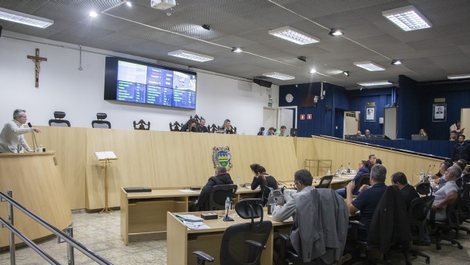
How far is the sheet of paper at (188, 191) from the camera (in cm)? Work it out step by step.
Endpoints: (178, 191), (195, 191)
Physical size ≈ 29.2 cm
Size in pixels = 195 − 178 = 17 px
Focal length ≈ 360 px
Distance from the camera = focal length × physical size ÷ size in pixels = 360 × 29.2 ÷ 17 = 618.4 cm
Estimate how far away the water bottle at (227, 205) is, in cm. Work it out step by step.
Endpoints: (227, 196), (227, 215)
Physical size ≈ 22.1 cm
Size in pixels = 215 − 196 = 19 px
Distance from the camera = focal length × physical size ÷ size in pixels = 360 × 22.1 ÷ 19 = 418.7 cm
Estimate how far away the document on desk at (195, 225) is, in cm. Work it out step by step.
Endpoints: (184, 224), (209, 226)
Physical size ≈ 26.5 cm
Size in pixels = √((209 − 184)² + (226 − 224)²) = 25 px
Distance from the camera = focal length × physical size ÷ size in pixels = 360 × 26.5 ÷ 25 = 381.6 cm
